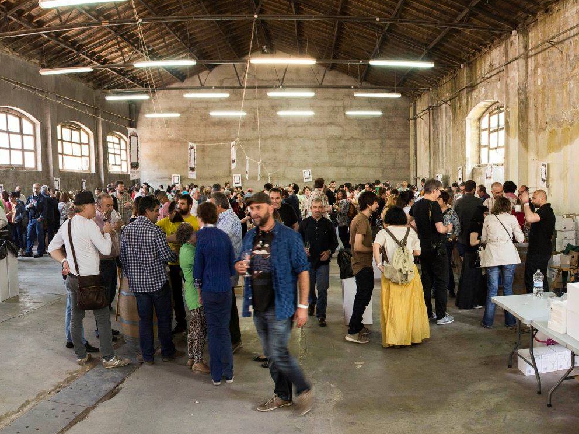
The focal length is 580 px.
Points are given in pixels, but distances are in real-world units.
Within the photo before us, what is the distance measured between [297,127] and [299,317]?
20.4 meters

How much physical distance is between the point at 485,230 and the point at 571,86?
609 cm

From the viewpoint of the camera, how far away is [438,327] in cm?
614

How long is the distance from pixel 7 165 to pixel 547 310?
13.5 meters

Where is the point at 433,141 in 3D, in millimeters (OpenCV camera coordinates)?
(4775, -2566, 20603)

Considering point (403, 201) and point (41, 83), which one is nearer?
point (403, 201)

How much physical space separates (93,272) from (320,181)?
4884mm

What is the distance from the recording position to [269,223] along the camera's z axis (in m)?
3.81

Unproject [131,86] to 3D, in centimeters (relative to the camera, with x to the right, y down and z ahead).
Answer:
(-608, -502, 2157)

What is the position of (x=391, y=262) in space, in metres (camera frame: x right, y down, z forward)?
(0.86, 0.39, 5.19)

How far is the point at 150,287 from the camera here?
4531 mm

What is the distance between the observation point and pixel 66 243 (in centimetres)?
449

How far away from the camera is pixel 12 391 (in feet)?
13.3

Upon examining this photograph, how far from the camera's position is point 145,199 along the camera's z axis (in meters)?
4.97

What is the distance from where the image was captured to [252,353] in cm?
516

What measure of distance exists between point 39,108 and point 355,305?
13525 mm

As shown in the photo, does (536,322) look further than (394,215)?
No

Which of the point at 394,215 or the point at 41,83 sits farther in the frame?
the point at 41,83

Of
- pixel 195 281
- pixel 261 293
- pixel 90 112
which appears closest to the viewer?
pixel 261 293

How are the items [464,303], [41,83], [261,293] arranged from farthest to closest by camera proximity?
[41,83], [464,303], [261,293]

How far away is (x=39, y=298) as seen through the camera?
7.17 metres

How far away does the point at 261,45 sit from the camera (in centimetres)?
2197

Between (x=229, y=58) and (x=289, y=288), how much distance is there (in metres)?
20.0
